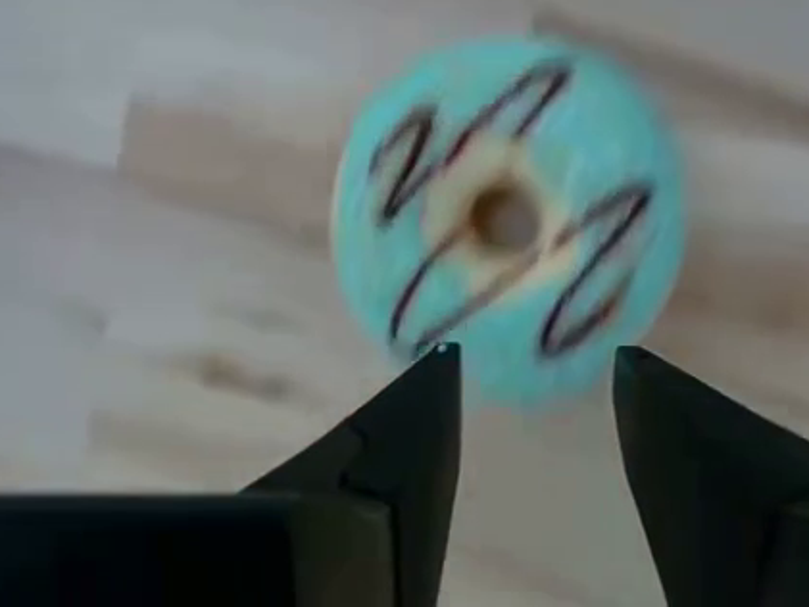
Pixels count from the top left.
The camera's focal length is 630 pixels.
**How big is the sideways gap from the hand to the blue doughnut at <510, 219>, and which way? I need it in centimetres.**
0.5 centimetres left or so.

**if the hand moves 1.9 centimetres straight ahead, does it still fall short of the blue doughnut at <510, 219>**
yes

